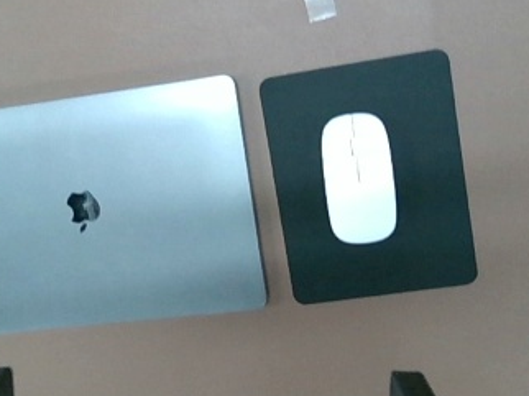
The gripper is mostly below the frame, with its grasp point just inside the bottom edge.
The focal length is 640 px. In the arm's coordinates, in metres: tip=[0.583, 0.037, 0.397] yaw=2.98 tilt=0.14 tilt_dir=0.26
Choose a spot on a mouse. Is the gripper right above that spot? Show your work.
Mouse: pixel (362, 178)
Spot straight below the gripper: (292, 147)
Error right in the picture ~ 0.061 m
Error up in the picture ~ -0.028 m
Picture right, in the arm's axes = (cos(yaw), sin(yaw)) = (cos(2.98), sin(2.98)) = (-0.987, 0.161)
Picture up, in the arm's axes = (-sin(yaw), cos(yaw)) = (-0.161, -0.987)
Move = error right * picture right + error up * picture up = 0.061 * (-0.987, 0.161) + (-0.028) * (-0.161, -0.987) = (-0.056, 0.037) m
Goal = tip + move = (0.583, 0.037) + (-0.056, 0.037) = (0.527, 0.074) m
Length of the move = sqrt((-0.056)**2 + 0.037**2) = 0.067 m
Lined up (within 0.02 m)? 0.067 >= 0.02, so no
